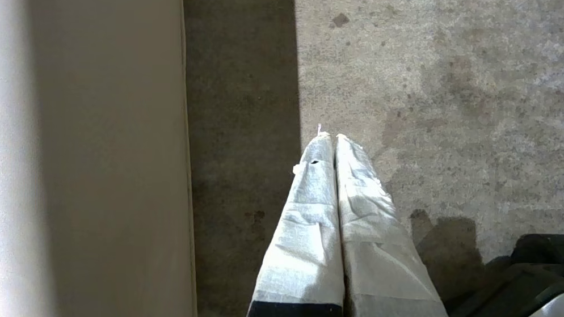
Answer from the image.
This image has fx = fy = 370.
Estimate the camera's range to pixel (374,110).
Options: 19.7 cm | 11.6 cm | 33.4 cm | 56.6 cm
56.6 cm

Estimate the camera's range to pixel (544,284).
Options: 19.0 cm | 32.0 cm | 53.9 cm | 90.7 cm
32.0 cm

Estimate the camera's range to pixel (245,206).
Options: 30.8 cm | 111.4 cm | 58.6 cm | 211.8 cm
58.6 cm

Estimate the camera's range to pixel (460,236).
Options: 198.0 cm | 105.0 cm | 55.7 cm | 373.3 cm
55.7 cm

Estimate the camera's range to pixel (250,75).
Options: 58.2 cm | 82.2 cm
58.2 cm

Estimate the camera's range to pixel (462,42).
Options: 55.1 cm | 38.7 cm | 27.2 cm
55.1 cm

